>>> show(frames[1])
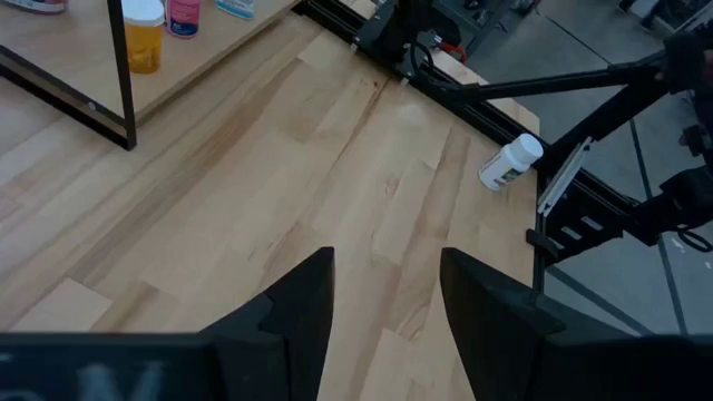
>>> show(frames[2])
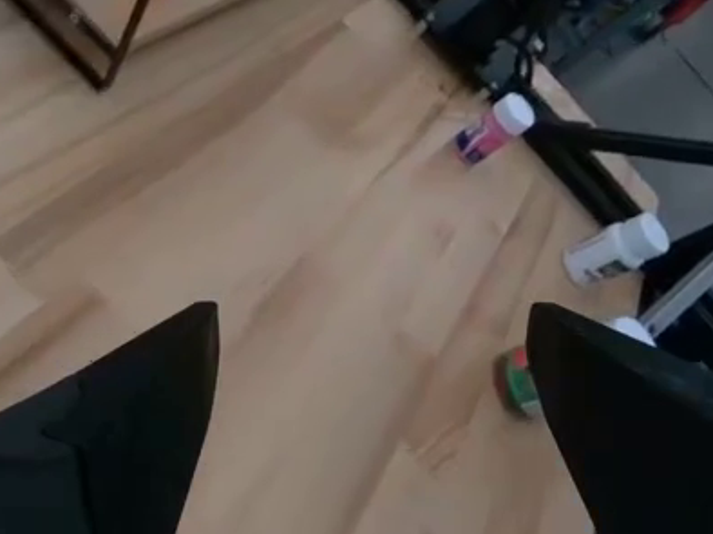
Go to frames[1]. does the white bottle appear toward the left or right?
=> right
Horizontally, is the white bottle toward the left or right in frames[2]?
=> right
